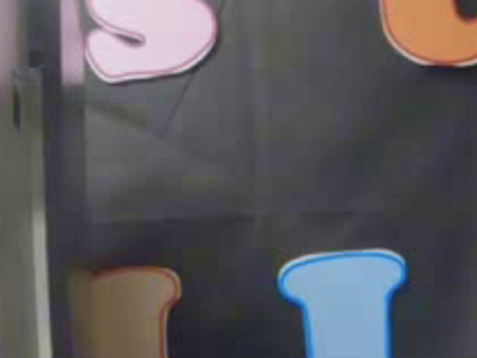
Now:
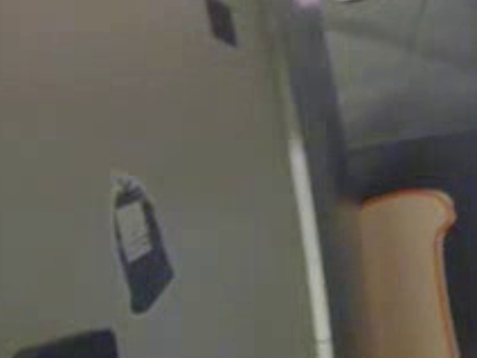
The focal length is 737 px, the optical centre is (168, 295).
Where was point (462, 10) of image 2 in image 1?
[214, 103]
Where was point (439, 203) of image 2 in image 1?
[168, 280]
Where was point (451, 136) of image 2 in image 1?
[186, 219]
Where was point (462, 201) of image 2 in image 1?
[188, 280]
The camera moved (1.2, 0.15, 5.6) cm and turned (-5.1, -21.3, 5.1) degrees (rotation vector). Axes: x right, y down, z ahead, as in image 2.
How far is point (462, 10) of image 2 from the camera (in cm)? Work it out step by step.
Same point in image 1: (214, 103)
Lens distortion: too large to triangulate
Depth by eye ≈ 75.1 cm
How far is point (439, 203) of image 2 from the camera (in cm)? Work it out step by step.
Same point in image 1: (168, 280)
Lens distortion: too large to triangulate
Depth by eye ≈ 79.1 cm
